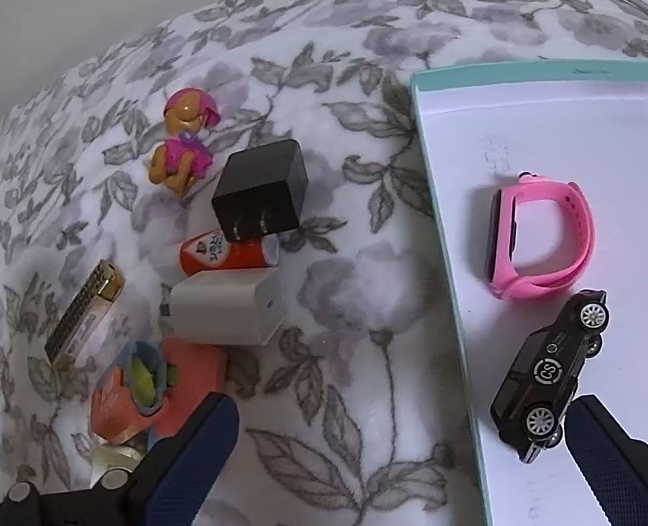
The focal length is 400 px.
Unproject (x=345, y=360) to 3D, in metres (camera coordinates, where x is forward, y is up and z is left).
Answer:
(0.174, -0.044, -0.009)

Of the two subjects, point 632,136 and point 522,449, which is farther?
point 632,136

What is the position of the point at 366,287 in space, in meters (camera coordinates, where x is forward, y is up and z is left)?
(0.185, -0.011, -0.020)

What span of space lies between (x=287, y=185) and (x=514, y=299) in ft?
0.368

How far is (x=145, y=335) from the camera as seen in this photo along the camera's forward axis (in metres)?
0.212

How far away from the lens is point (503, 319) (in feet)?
0.514

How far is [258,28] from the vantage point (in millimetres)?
313

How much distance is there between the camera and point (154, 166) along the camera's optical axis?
236mm

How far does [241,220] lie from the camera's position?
0.589 feet

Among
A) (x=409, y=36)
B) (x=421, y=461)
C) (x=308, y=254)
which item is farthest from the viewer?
(x=409, y=36)

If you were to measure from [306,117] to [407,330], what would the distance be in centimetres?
15.0

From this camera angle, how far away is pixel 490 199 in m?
0.181

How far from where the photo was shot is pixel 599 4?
0.228 metres

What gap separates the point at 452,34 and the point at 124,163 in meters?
0.266

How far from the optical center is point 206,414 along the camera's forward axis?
9.5 centimetres

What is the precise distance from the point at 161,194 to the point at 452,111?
0.195 m

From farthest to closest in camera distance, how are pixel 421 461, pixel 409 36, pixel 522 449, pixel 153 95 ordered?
pixel 153 95
pixel 409 36
pixel 421 461
pixel 522 449

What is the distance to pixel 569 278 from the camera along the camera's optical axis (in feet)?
0.466

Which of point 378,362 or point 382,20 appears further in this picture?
point 382,20

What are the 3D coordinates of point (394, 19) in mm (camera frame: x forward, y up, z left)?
(266, 193, -47)

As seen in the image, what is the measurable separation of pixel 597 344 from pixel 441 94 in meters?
0.156

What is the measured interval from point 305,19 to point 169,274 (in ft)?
0.782
